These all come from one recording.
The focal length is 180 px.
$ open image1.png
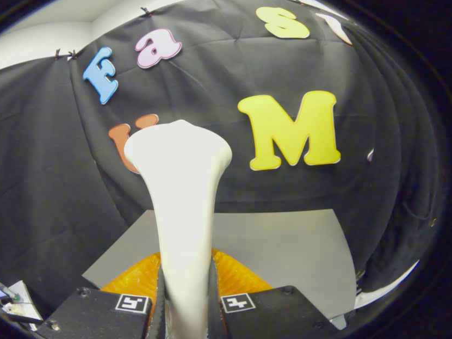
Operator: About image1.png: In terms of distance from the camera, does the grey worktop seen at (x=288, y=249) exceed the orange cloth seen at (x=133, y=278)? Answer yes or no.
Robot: yes
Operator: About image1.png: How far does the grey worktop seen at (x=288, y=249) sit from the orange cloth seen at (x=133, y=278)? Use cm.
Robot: 32
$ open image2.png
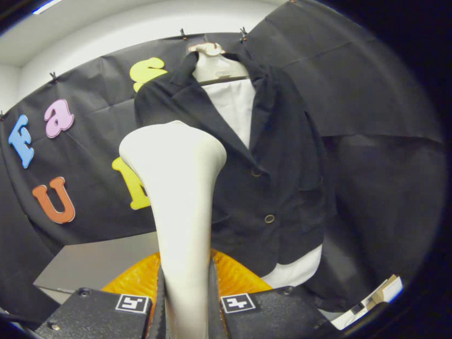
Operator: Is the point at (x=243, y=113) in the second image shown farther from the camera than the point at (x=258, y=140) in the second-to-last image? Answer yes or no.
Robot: no
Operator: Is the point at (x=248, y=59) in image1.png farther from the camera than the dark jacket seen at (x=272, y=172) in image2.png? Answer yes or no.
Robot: yes
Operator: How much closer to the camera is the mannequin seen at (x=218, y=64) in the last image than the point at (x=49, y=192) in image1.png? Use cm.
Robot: 14
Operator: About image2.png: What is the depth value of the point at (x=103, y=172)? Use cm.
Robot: 72
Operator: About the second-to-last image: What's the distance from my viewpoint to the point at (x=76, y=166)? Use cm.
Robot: 66
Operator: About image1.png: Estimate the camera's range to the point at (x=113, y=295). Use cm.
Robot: 5
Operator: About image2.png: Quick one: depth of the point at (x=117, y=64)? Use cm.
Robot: 65
